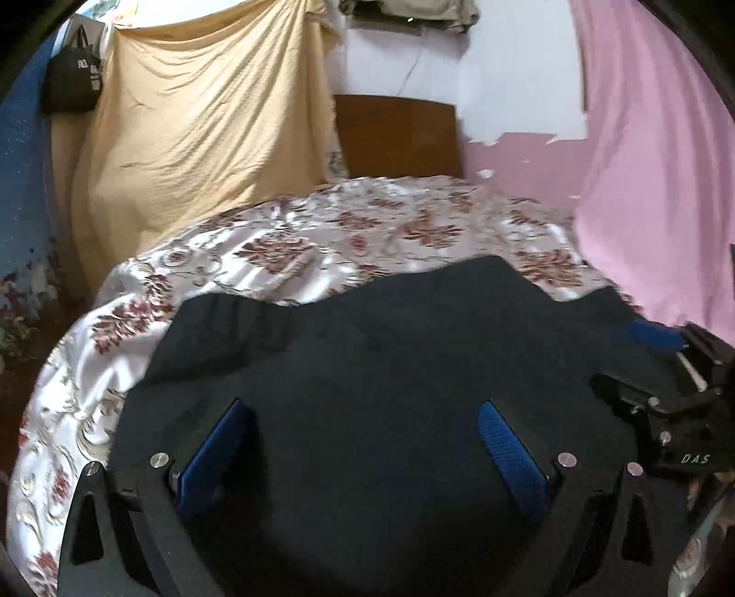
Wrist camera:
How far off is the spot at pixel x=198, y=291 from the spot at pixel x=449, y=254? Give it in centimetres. 47.0
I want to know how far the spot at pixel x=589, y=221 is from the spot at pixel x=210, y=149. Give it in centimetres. 126.6
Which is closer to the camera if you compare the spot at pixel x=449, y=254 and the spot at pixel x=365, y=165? spot at pixel x=449, y=254
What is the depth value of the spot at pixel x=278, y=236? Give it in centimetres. 57.4
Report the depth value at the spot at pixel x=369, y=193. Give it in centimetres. 112.4
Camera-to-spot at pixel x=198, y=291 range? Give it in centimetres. 39.4
